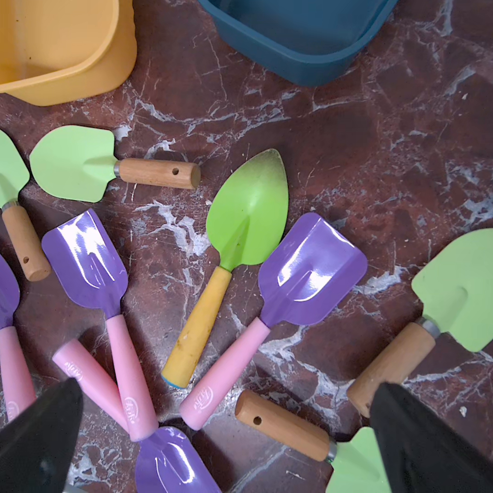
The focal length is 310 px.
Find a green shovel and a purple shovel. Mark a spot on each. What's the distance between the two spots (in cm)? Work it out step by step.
Green shovel: at (248, 209), depth ≈ 29.6 cm
Purple shovel: at (309, 272), depth ≈ 27.5 cm
Gap in the image plane ≈ 7.4 cm
Depth gap = 29.6 - 27.5 = 2.1 cm
Distance = √(gap in the image plane² + depth gap²) = √(7.4² + 2.1²) = 7.7 cm
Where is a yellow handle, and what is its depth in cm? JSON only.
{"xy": [180, 365], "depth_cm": 26.4}
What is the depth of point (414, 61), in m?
0.285
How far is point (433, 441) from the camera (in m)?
0.069
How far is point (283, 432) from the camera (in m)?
0.255
